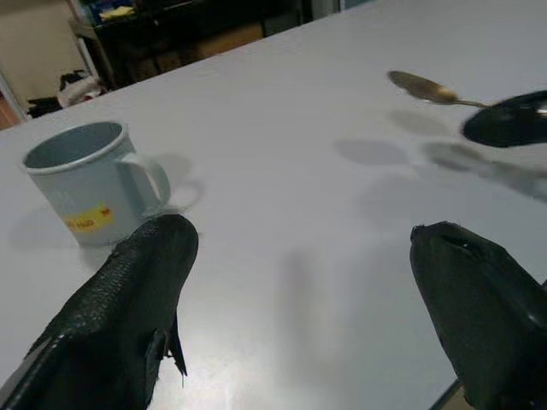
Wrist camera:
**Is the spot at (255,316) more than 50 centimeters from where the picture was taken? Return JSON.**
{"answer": false}

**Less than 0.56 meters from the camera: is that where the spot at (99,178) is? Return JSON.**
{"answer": true}

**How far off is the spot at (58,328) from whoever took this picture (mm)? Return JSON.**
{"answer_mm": 58}

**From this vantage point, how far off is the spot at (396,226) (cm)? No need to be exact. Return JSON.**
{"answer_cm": 25}

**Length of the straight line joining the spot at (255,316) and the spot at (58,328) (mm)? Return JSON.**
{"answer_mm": 166}

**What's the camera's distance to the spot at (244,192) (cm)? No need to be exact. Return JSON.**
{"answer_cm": 32}

